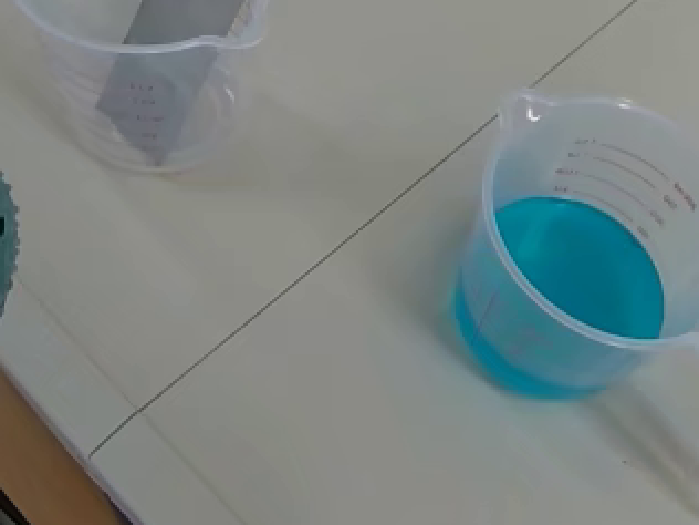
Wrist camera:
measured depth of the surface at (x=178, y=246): 0.349 meters.
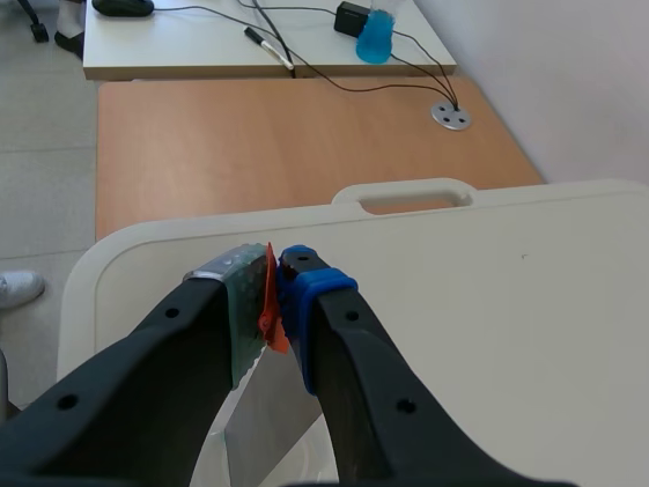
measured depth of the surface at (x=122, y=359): 0.072 meters.
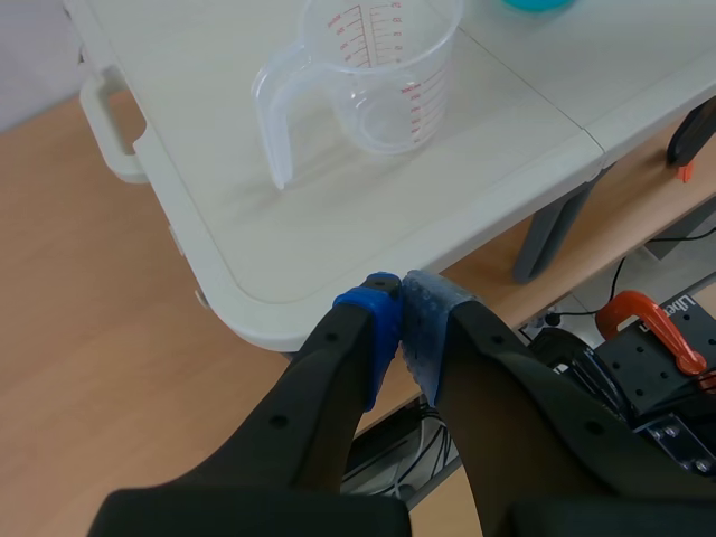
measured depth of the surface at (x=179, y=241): 0.297 meters.
